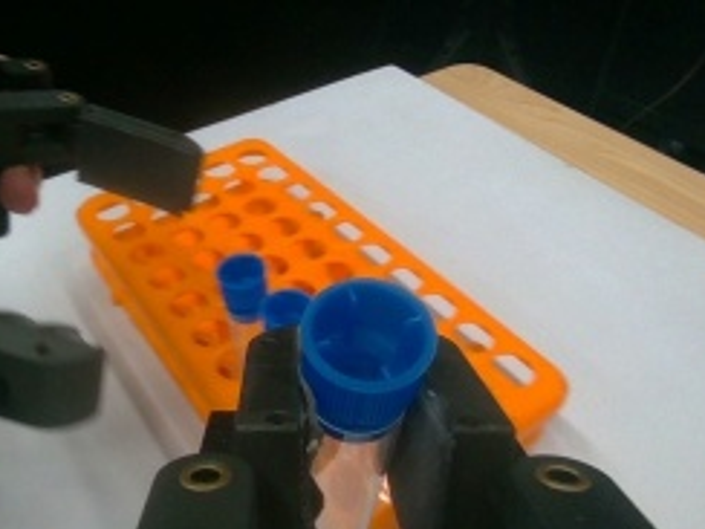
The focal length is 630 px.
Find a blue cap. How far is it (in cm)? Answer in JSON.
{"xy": [241, 270], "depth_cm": 20.2}
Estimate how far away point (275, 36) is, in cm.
119.1
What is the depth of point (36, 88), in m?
0.201
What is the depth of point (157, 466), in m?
0.287
